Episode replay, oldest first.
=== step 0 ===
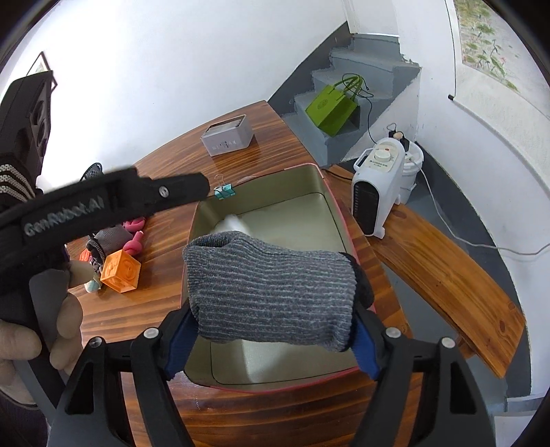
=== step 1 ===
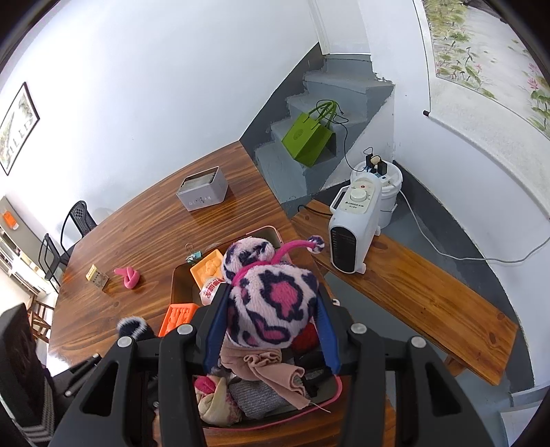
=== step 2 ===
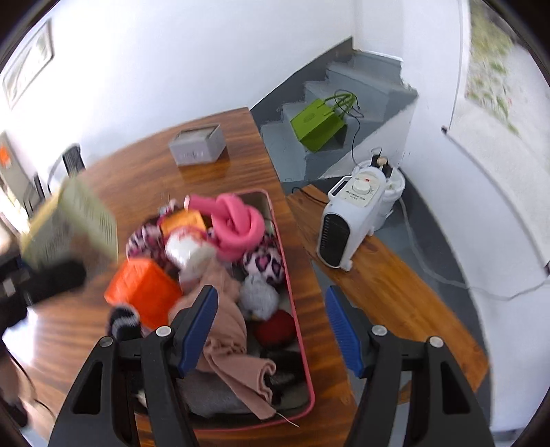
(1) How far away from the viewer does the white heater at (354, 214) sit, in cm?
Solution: 41.8
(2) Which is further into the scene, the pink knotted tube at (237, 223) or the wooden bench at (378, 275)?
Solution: wooden bench
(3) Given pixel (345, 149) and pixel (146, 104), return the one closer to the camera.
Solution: pixel (345, 149)
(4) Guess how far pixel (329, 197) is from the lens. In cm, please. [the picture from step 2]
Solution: 48.2
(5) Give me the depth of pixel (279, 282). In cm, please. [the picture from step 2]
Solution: 20.4
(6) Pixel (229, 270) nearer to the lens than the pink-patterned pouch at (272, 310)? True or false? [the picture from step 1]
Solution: False
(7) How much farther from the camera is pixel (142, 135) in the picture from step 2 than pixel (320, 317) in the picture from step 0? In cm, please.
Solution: 153.9
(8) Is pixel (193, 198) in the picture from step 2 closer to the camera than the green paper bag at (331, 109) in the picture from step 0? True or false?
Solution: True
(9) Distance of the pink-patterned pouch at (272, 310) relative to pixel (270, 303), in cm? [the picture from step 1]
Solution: 0.3
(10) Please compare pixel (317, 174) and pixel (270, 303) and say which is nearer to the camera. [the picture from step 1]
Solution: pixel (270, 303)
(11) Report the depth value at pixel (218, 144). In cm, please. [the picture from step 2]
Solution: 42.2
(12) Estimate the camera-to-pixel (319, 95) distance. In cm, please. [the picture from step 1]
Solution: 138.1
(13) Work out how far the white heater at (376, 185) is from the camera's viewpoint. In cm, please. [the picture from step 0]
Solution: 41.5
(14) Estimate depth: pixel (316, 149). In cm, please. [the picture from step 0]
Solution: 131.5
